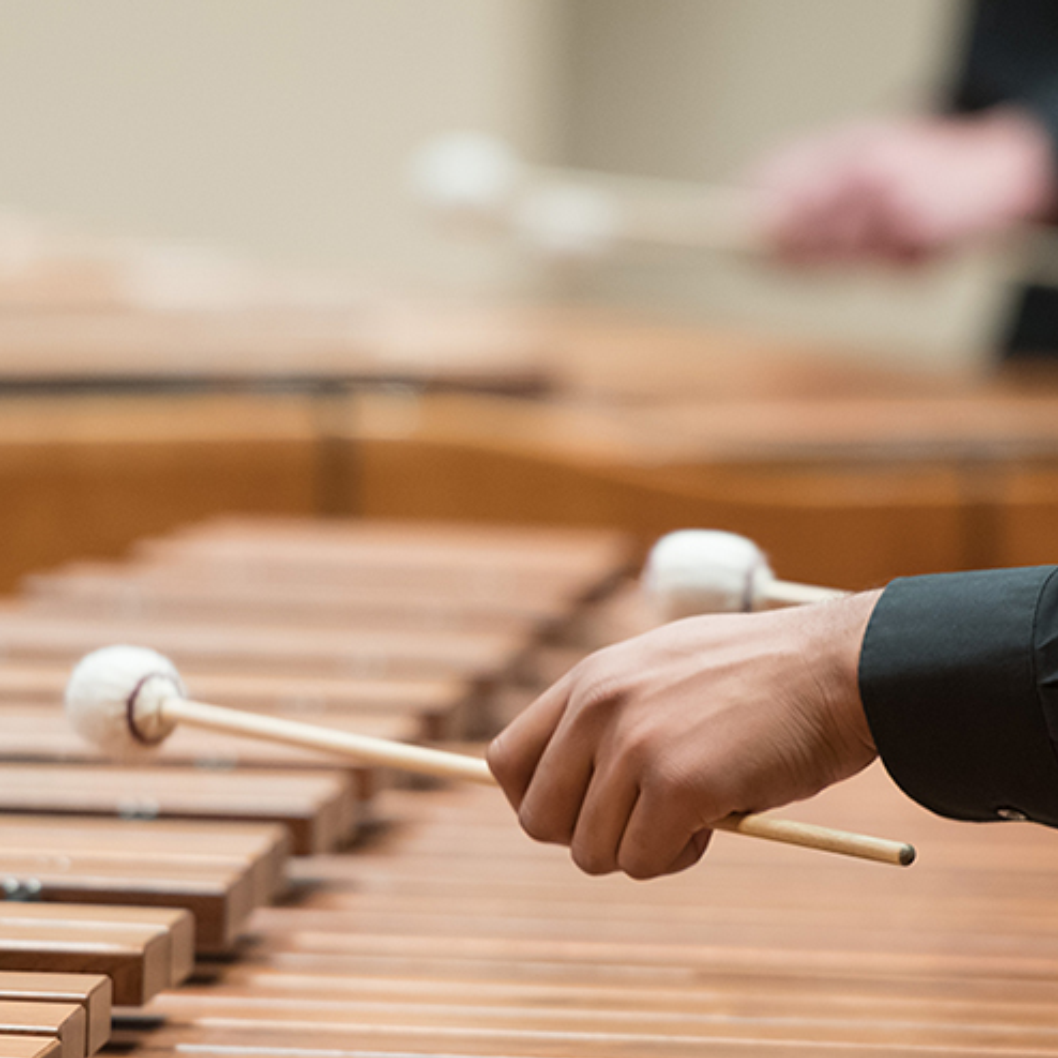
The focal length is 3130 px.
distance from the shirt cuff at (964, 699) to the wooden mallet shaft at (480, 776)?
0.184 m

The wooden mallet shaft at (480, 776) is how far from the camera?
1.127 m

Give an estimate of the distance between the mallet at (157, 705) and the surface at (639, 904).
0.241 m

How far does the camera sit from the mallet at (157, 705)?
1.170 m

Measure the straight-line distance from the surface at (69, 757) to the surface at (733, 628).
0.374 m

Check whether the distance from the camera to the surface at (69, 757) is below 0.8 m.
No

Tell me if the surface at (684, 934) is nearer to the camera than 2 m.
Yes

